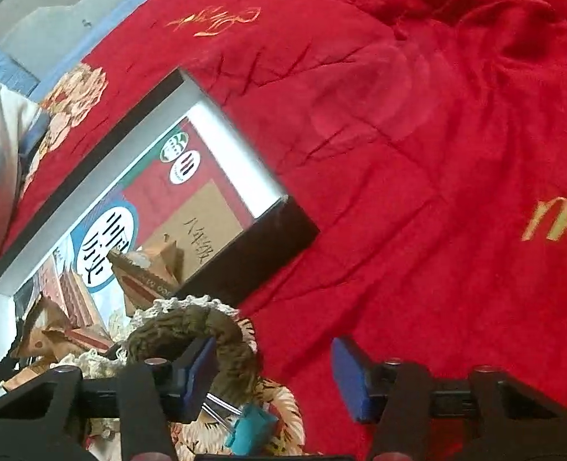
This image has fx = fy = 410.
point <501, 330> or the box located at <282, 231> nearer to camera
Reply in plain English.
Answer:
Point <501, 330> is nearer.
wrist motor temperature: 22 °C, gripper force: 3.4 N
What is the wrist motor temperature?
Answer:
22 °C
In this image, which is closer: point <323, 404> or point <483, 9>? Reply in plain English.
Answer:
point <323, 404>
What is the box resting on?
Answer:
The red fabric.
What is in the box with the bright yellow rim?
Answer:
The box's rim is black and white, not yellow; it holds brown wrappers or paper.
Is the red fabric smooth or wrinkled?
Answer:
The red fabric is wrinkled.
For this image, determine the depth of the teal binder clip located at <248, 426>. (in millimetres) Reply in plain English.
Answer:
Roughly 171 millimeters.
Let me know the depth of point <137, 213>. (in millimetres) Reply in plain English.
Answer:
I'd say 319 millimeters.
